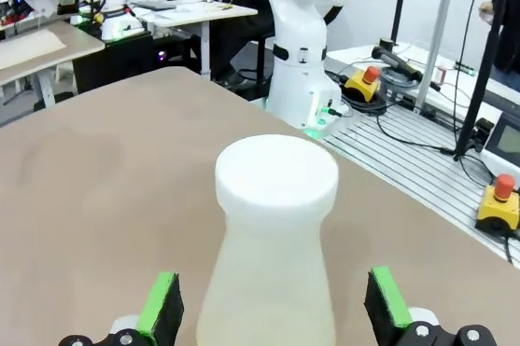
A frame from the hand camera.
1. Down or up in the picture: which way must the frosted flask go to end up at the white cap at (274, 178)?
up
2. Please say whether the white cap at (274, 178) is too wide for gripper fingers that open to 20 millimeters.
Yes
